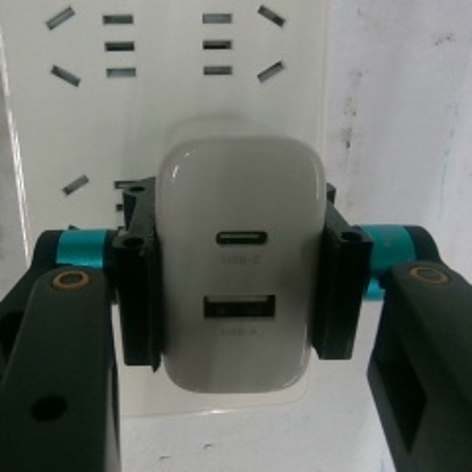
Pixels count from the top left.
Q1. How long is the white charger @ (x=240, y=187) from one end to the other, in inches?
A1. 2.3 in

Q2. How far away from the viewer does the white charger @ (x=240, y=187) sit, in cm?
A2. 8.7 cm

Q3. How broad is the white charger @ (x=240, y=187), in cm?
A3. 3.2 cm

